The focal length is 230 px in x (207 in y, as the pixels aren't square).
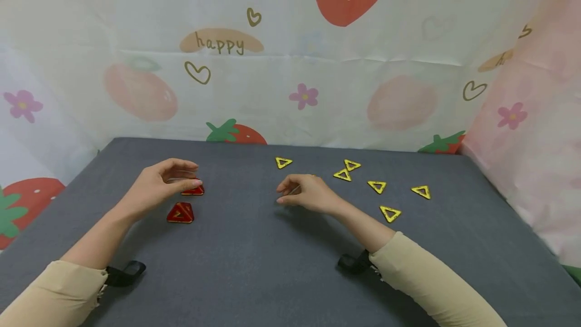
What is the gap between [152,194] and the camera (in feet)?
1.155

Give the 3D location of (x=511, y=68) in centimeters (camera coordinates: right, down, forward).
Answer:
(50.2, -24.2, 53.6)

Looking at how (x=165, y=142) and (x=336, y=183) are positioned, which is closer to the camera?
(x=336, y=183)

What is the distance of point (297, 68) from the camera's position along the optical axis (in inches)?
19.85

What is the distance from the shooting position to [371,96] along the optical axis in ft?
1.812

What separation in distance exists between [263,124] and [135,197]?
357 mm

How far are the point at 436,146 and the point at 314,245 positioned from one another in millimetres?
483

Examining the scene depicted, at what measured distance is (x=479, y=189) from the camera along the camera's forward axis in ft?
1.907

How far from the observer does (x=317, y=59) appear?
0.487m

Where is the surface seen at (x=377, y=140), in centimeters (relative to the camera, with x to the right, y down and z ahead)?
(23.5, -7.1, 65.3)

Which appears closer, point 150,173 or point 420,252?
point 420,252

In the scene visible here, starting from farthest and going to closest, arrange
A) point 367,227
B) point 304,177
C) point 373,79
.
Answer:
point 373,79, point 304,177, point 367,227

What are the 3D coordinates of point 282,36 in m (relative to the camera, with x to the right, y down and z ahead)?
(-0.022, -0.270, 0.447)

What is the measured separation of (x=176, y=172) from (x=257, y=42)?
0.317m

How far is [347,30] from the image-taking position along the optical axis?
43.8cm

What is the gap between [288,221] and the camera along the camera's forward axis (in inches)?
19.13

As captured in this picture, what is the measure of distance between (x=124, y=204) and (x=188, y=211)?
13.7cm

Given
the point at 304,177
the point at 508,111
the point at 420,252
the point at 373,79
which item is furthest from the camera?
the point at 508,111

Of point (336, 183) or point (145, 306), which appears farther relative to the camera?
point (336, 183)

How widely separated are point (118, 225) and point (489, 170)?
805mm

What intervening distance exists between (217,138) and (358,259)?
48.0cm

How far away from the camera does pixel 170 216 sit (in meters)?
0.455

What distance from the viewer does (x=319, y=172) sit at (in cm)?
58.9
